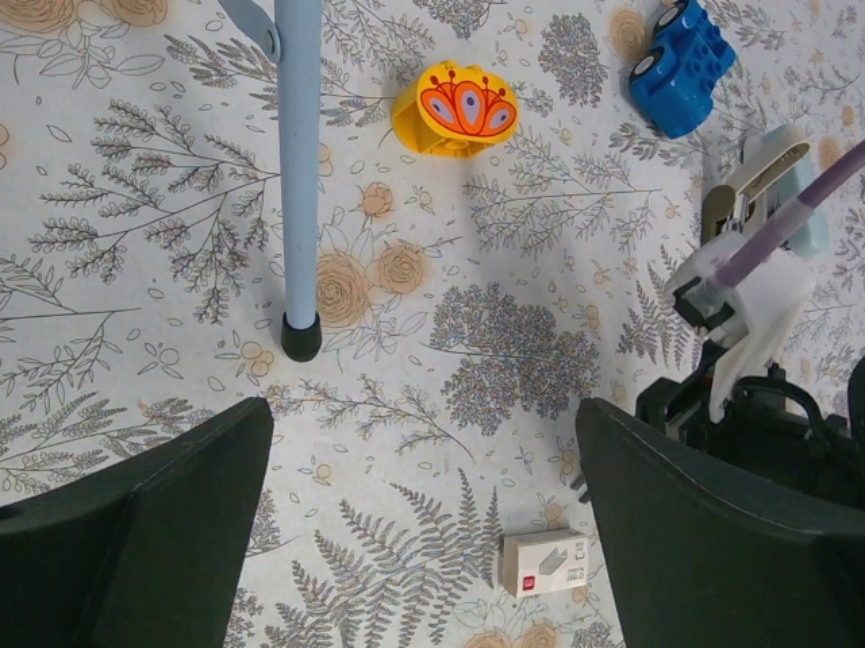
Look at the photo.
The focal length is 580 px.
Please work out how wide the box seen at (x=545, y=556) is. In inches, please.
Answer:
1.4 inches
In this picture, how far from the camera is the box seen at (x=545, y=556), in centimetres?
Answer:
34.7 centimetres
